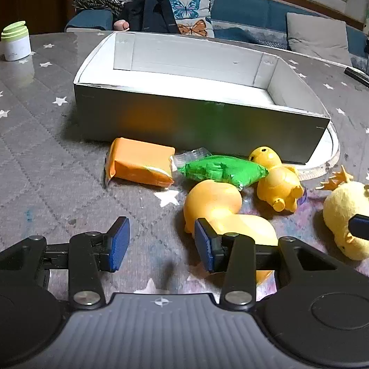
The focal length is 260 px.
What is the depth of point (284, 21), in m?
1.713
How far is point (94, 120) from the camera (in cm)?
26.1
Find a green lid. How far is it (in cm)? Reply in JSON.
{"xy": [15, 31], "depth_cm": 42.3}
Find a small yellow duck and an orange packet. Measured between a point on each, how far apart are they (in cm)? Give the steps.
Small yellow duck: pixel (276, 180), depth ≈ 21.8 cm
Orange packet: pixel (140, 161), depth ≈ 23.6 cm
Difference across the image ≈ 12.4 cm
Depth difference = 23.6 − 21.8 = 1.8 cm
Straight-line distance = √(difference across the image² + depth difference²) = √(12.4² + 1.8²) = 12.5 cm
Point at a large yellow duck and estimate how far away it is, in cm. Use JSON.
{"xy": [217, 208], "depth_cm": 18.6}
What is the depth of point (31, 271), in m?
0.067
